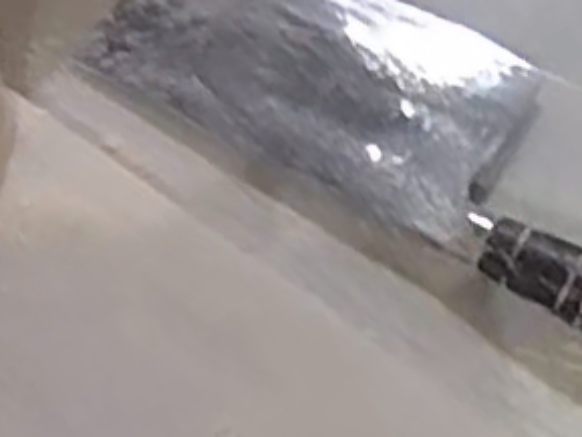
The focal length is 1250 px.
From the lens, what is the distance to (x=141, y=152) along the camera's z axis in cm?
57.9

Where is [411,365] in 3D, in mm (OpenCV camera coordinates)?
(51, 62, 531)

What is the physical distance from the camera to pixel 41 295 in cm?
54.8

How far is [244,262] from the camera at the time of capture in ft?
1.808

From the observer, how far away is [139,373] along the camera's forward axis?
53.0cm

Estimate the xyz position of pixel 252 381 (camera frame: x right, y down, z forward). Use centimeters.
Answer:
(-1.6, 6.8, 52.6)

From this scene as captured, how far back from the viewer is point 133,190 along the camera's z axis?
1.862ft

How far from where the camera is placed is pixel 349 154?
574 mm

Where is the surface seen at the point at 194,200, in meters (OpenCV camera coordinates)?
(-0.043, -0.008, 0.570)

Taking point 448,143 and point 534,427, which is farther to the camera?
point 448,143

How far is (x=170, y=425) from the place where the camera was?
20.61 inches

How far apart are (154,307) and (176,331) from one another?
0.015m

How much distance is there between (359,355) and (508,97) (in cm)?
14.9

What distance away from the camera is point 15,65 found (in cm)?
61.2

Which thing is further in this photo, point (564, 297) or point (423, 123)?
point (423, 123)

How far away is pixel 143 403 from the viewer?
52.6 cm

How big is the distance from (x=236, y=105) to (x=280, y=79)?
0.025 m

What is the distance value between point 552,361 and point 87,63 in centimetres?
25.9

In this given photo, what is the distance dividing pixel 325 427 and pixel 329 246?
0.269ft

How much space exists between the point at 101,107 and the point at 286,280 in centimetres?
12.6
